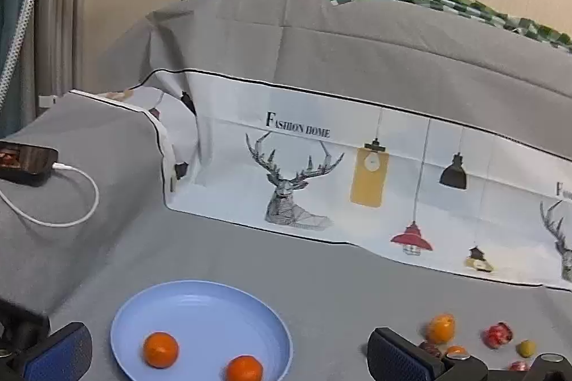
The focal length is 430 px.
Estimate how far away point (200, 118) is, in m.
0.812
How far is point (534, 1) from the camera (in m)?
0.703
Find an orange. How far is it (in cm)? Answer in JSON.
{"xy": [245, 372], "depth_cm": 41.7}
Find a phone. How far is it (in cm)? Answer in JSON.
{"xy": [11, 161], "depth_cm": 45.1}
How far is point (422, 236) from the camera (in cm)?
73.4
